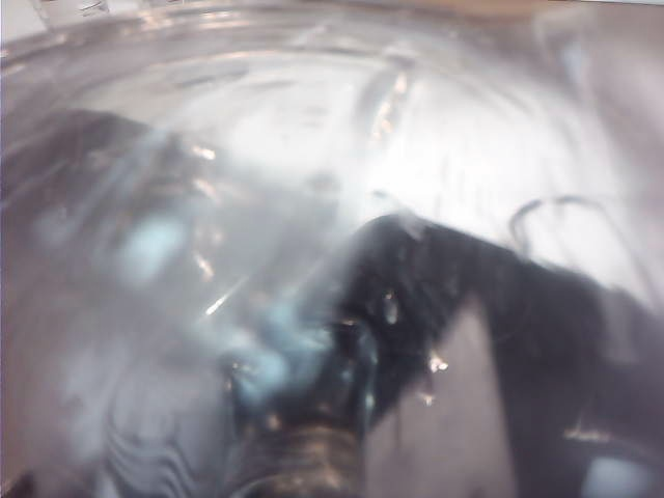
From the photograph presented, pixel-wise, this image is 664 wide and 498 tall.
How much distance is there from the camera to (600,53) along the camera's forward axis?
1.131 feet

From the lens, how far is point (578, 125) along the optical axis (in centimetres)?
28.1

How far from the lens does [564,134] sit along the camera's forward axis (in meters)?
0.276

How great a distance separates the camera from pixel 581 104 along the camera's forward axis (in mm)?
297

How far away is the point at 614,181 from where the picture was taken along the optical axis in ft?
0.779

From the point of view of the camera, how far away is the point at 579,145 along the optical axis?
265 millimetres

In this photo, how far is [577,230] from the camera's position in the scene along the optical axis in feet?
0.713

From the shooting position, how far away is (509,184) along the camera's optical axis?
255 mm

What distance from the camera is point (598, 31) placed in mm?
377

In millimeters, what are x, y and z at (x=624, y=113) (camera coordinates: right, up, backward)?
(169, 79, -280)

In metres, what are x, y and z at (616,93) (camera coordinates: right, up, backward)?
(0.176, 0.097, -0.299)
